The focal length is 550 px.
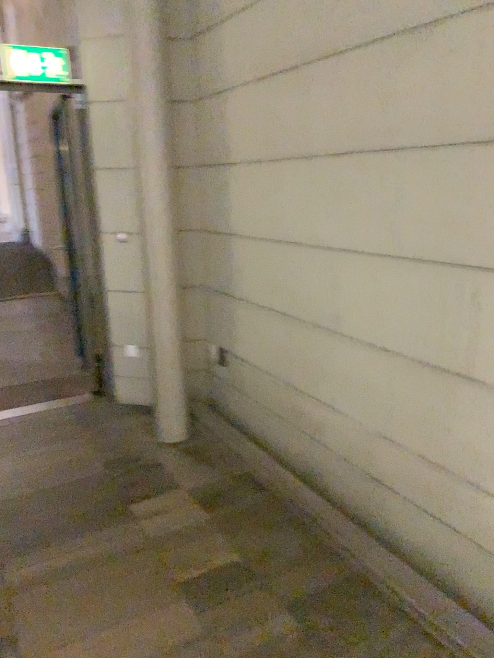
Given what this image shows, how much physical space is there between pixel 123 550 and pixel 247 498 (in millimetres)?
652

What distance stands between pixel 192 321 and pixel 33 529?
178cm

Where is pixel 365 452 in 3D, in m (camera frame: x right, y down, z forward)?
(0.54, 0.59, 2.49)

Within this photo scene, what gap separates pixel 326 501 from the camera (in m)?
2.82

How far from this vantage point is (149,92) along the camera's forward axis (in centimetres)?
288

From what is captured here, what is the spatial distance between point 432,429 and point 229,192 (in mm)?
1799

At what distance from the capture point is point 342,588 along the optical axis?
2.12 m

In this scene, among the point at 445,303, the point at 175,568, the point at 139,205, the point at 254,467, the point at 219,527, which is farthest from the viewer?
the point at 139,205

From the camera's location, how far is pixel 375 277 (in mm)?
2260

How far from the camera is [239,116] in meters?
2.98

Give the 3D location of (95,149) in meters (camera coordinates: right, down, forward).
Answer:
(-0.98, -1.13, 3.56)

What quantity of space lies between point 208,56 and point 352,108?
4.44 feet

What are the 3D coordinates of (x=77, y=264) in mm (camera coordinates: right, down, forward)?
(-1215, -411, 3938)

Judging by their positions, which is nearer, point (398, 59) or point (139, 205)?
point (398, 59)

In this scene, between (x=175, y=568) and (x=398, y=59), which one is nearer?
(x=398, y=59)

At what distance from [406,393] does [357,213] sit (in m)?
0.77

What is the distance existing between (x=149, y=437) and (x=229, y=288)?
105cm

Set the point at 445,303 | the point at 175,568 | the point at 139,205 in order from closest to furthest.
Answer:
the point at 445,303 < the point at 175,568 < the point at 139,205

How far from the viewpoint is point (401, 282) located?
2.14 m

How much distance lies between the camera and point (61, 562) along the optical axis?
2.30 meters

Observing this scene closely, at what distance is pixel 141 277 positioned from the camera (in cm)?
328

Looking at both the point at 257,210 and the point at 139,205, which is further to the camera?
the point at 139,205

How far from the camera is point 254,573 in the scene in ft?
7.25
